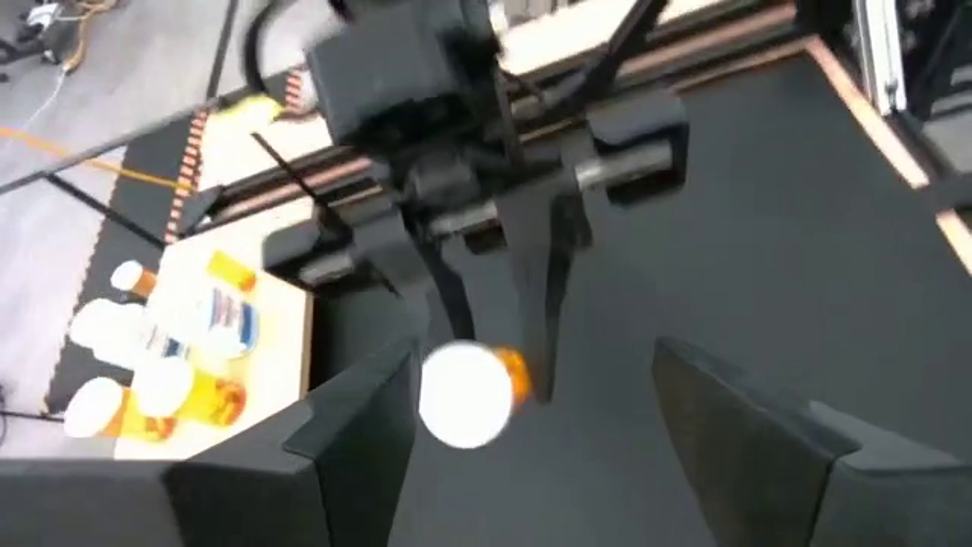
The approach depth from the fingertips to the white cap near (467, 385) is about 0.7 inches.
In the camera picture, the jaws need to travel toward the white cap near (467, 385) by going down.
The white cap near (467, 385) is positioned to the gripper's left.
